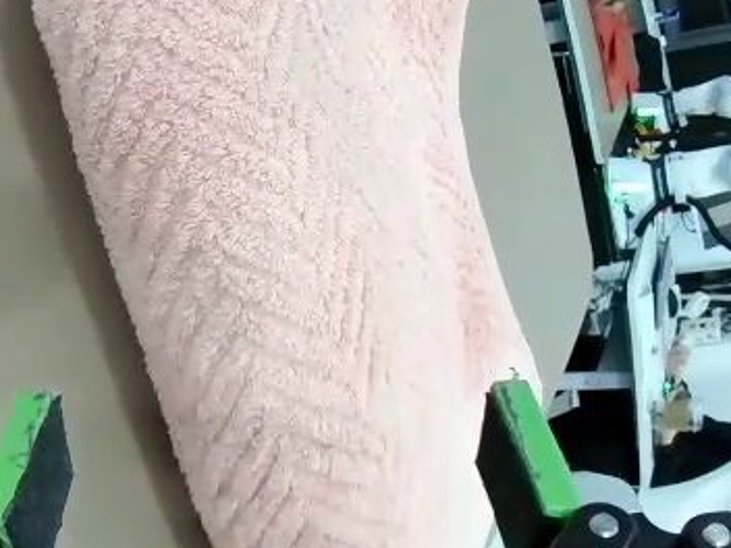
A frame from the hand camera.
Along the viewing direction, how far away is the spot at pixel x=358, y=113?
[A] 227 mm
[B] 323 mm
[A] 227 mm
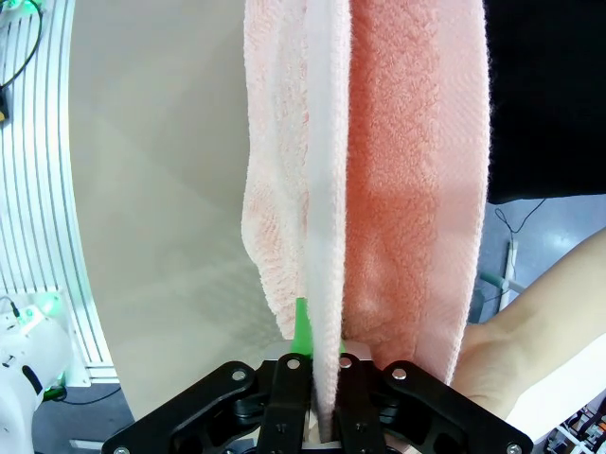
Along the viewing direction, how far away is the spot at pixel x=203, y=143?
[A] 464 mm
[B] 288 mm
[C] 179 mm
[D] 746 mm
[A] 464 mm
